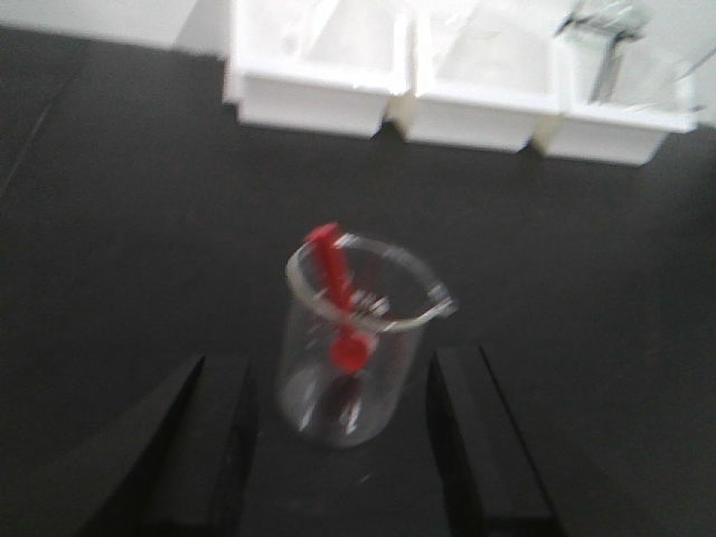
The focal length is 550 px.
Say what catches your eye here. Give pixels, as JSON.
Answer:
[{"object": "red spoon", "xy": [339, 301]}, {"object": "clear beaker", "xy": [355, 347]}]

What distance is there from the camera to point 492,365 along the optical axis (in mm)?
105

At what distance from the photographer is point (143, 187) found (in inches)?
14.83

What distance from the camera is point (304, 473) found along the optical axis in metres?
0.22

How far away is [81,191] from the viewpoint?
1.168 feet

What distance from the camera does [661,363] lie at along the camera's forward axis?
330 mm

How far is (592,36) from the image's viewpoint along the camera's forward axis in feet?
1.89

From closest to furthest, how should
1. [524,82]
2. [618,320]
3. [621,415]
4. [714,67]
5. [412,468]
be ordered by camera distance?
[412,468] < [621,415] < [618,320] < [524,82] < [714,67]

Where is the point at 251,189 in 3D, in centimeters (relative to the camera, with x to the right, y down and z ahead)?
(-6.8, -4.0, 40.3)

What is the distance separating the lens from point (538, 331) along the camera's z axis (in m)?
0.33

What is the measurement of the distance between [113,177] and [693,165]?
639mm

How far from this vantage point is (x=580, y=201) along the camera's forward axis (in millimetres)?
505

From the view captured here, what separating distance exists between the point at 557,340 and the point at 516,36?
0.39 metres

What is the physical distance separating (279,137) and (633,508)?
1.467 feet

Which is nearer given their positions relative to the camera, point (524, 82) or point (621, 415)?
point (621, 415)

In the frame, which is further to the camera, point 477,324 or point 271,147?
point 271,147

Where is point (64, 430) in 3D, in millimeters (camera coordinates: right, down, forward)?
(-107, 71, 214)

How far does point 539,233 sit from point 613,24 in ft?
0.90
